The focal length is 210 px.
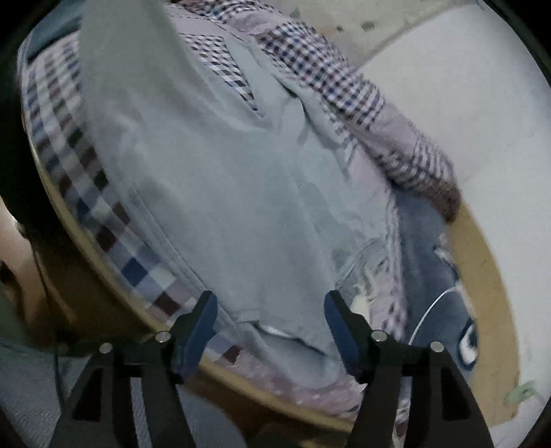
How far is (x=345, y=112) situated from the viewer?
0.794m

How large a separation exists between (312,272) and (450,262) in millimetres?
682

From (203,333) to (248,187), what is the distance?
198 mm

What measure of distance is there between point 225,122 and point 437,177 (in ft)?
3.440

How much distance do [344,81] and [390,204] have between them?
23.79 inches

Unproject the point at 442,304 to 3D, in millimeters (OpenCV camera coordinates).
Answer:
(441, 173, 390)

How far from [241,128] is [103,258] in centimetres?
25.3

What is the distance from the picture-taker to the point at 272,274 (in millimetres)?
236

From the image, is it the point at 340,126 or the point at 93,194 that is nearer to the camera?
the point at 93,194

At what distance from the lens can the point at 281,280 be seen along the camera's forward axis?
24.0 cm

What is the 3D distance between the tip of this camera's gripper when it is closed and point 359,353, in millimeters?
72

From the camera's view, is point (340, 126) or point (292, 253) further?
point (340, 126)

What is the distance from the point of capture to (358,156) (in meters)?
0.757

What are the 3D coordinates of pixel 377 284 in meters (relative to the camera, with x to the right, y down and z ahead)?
(0.226, 0.099, 0.401)

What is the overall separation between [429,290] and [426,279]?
0.048m

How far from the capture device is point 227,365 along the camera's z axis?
217 millimetres

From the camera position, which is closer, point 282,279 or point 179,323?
point 179,323

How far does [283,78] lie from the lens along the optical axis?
0.615 m

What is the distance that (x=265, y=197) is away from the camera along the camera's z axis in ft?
0.863

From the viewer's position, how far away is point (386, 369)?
5.4cm

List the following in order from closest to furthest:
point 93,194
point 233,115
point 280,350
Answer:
point 93,194
point 280,350
point 233,115

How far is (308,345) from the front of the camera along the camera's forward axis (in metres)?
0.237

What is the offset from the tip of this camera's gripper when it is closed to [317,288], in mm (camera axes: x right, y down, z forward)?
(57, 27, 121)

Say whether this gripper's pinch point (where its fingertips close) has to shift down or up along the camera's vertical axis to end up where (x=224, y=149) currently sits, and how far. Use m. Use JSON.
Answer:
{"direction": "up", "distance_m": 0.149}

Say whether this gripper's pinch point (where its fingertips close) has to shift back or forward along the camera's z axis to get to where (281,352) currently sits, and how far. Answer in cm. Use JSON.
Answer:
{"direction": "forward", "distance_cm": 9.2}

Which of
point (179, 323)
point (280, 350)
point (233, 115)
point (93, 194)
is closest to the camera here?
point (179, 323)

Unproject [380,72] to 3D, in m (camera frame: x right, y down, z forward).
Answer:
(0.705, -1.050, 0.905)
